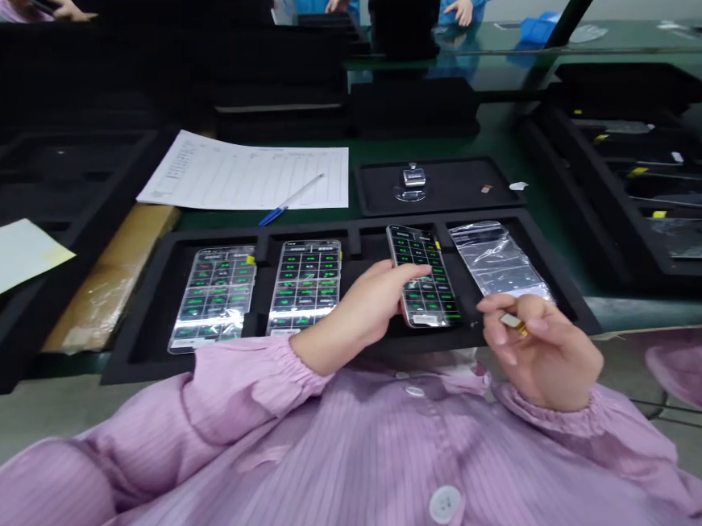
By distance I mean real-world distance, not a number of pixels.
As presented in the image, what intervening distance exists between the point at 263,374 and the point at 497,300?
18.6 cm

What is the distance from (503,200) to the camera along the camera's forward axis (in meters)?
0.354

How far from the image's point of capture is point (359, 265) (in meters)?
0.327

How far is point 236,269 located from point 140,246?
14.5 centimetres

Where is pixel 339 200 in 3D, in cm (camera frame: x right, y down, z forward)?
(-1.6, -13.0, 40.3)

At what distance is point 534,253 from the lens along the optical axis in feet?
0.983

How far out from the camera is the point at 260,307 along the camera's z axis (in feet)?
1.009

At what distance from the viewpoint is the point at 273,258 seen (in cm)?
33.9

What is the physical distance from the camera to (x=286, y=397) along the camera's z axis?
0.628 feet

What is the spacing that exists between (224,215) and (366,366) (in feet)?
1.215

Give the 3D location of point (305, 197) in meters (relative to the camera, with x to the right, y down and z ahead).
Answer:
(-0.071, -0.139, 0.413)

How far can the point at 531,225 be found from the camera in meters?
0.314

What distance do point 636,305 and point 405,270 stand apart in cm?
31.6

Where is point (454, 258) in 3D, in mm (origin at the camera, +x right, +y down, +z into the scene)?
(136, -8, 322)

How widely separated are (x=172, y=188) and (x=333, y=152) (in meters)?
0.275

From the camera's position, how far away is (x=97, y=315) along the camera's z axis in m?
0.322

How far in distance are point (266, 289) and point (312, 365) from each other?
0.506 feet

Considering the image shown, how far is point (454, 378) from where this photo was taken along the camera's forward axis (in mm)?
393
